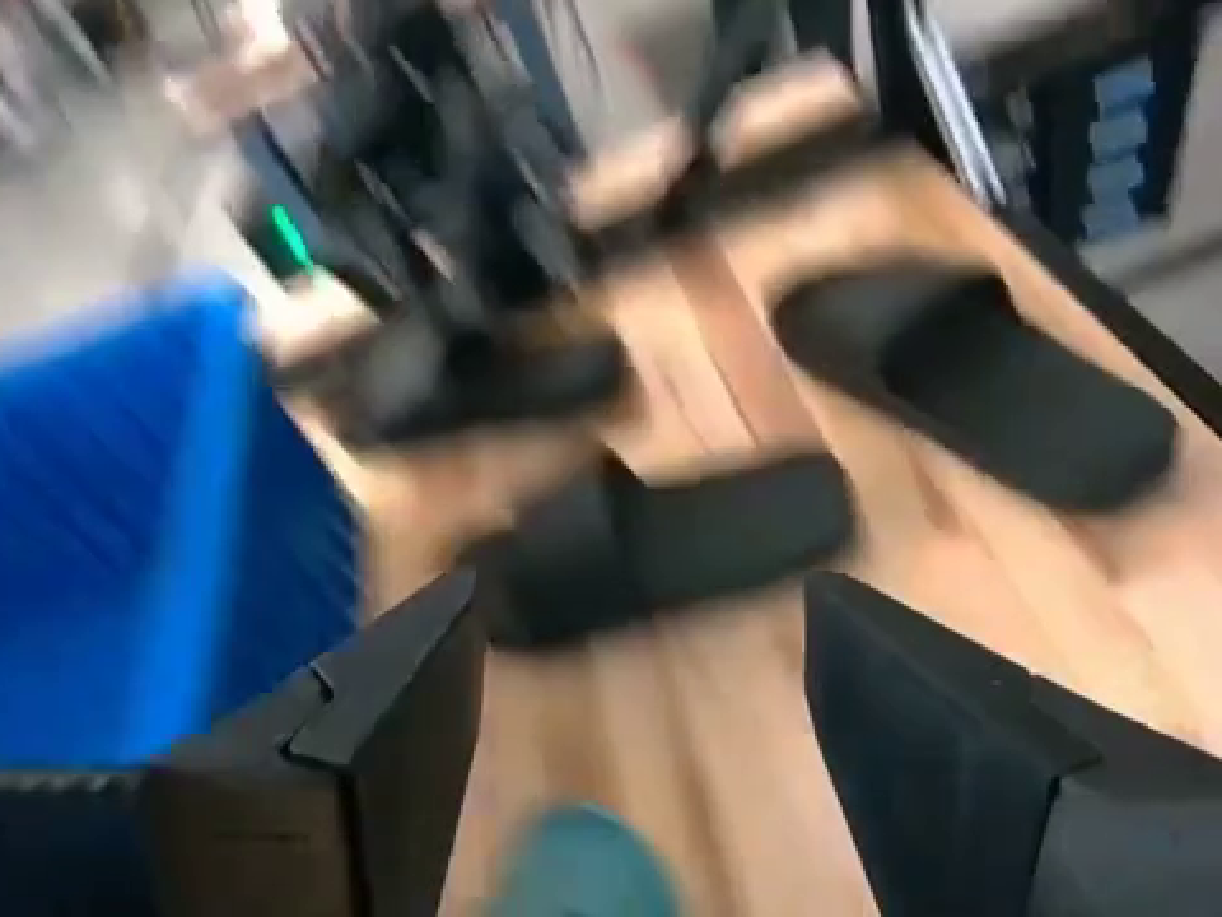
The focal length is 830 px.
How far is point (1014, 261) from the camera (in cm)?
56.2
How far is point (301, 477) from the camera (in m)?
0.525
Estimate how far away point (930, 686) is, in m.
0.073
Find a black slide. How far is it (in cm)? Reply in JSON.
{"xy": [902, 329], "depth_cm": 50.7}
